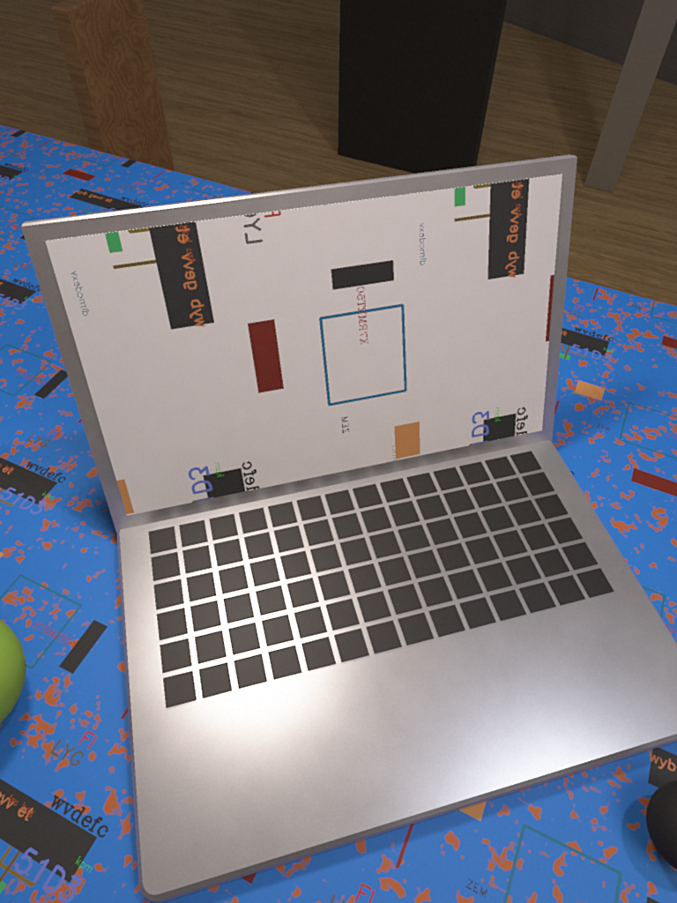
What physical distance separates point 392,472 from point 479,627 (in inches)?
4.68

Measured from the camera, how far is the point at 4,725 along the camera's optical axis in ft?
1.12

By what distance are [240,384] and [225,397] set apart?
0.01m

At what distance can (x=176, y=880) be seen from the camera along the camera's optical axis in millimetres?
289

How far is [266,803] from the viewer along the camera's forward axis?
1.015 feet

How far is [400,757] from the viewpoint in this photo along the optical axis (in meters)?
0.32

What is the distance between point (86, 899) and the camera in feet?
0.96

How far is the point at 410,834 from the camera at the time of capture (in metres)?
0.31

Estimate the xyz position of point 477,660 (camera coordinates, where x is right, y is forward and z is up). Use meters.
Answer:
(0.077, 0.356, -0.115)

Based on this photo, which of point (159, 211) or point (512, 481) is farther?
point (512, 481)

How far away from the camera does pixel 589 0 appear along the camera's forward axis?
256.5 centimetres

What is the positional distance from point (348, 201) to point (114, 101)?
54.81 inches

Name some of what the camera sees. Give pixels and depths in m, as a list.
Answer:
- laptop [345,511]: 0.416 m

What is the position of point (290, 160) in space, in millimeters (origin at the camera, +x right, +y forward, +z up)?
(-153, 2056, 930)

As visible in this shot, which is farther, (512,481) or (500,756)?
(512,481)

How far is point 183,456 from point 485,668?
213 millimetres

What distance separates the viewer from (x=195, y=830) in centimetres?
30.2

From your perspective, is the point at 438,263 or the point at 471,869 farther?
the point at 438,263
